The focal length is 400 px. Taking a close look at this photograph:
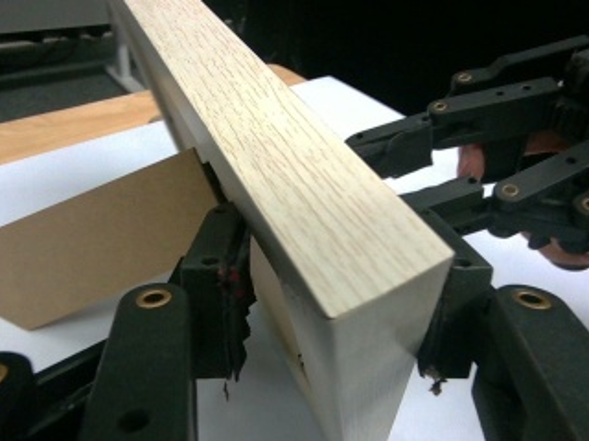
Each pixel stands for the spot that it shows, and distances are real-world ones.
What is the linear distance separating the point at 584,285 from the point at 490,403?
35.4 centimetres

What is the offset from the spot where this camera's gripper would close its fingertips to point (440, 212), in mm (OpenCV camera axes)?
(45, -10, 26)

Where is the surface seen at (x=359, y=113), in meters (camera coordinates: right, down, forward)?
(0.083, -0.138, 0.516)

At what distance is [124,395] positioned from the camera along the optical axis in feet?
0.167

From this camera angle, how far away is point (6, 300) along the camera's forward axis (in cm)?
22.2

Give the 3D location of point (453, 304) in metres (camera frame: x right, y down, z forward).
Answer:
(0.030, 0.016, 0.075)

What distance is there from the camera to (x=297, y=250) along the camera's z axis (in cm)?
6.3

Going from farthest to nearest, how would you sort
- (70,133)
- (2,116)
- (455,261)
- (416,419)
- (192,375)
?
1. (2,116)
2. (70,133)
3. (416,419)
4. (455,261)
5. (192,375)

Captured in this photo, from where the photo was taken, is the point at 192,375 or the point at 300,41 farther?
the point at 300,41

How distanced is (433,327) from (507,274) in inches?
12.01

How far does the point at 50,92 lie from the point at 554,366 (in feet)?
6.081

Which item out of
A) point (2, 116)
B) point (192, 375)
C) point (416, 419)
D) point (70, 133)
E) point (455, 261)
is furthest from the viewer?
point (2, 116)

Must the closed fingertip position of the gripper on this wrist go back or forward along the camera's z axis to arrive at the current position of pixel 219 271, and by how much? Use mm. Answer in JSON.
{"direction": "back", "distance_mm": 39}

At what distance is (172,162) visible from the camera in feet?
0.509

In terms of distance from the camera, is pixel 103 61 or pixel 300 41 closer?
pixel 300 41

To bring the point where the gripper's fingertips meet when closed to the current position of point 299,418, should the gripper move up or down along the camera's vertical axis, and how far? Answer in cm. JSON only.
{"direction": "down", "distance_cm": 10.4}

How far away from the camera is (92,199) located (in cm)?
17.5

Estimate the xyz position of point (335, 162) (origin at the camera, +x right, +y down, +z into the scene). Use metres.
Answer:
(0.007, -0.011, 0.073)

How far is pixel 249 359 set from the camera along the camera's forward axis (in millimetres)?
245

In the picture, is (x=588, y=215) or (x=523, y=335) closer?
(x=523, y=335)

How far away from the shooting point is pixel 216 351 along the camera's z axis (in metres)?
0.077

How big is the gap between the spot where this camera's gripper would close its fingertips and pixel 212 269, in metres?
0.045

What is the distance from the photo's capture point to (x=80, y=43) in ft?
6.084

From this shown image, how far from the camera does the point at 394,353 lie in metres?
0.079

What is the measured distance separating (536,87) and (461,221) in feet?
0.216

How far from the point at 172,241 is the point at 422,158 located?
0.370 ft
